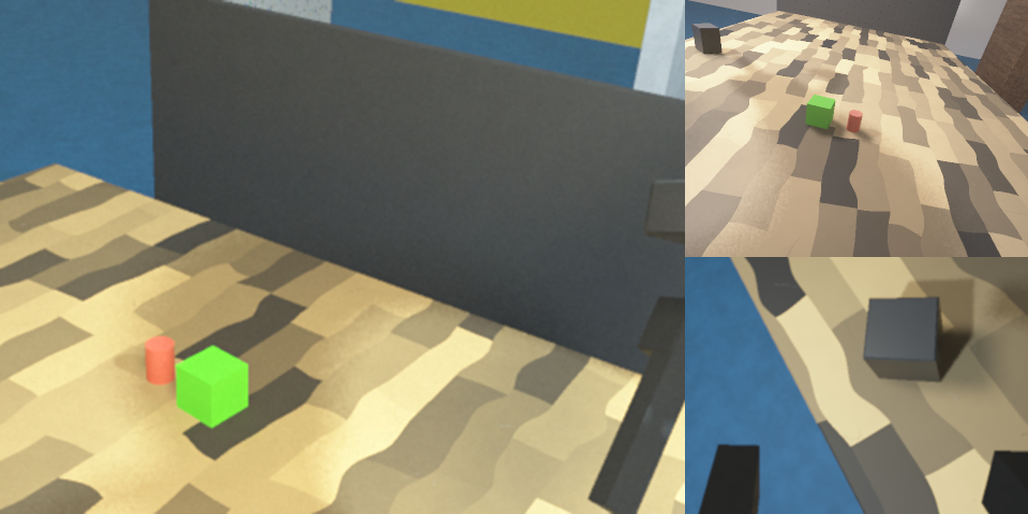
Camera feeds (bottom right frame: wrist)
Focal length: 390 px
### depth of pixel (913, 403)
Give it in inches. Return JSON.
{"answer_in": 14}

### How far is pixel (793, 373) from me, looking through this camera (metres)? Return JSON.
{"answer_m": 0.39}

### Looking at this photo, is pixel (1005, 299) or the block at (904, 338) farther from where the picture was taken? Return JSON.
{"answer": "pixel (1005, 299)"}

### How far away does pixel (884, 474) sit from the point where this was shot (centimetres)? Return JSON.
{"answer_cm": 35}

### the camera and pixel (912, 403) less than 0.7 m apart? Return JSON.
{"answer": true}

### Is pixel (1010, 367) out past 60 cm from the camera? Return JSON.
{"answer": false}

